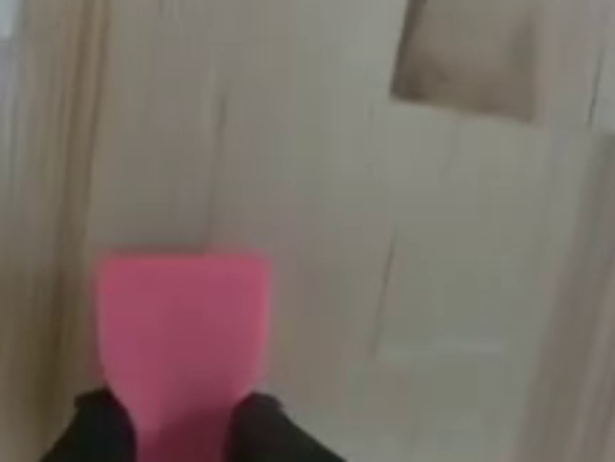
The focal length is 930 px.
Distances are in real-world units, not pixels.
The point at (103, 437) to the point at (15, 218), how far?
2.9 cm.
What's the distance from my viewpoint to the point at (260, 144)?
10.8 cm.
So how far away from us is the point at (103, 437) in this picture?
9.0 cm.
Along the viewing direction, how far away is the point at (454, 298)?
11.6 cm.
Would you say the point at (263, 412) sits under 15 cm away from the camera? Return a boolean.
True
Judging from the image, how far is the point at (454, 298) from the point at (49, 101)?
5.3 cm.
Please tell me the depth of the point at (15, 218) as seen from the camera.
10.3 cm.
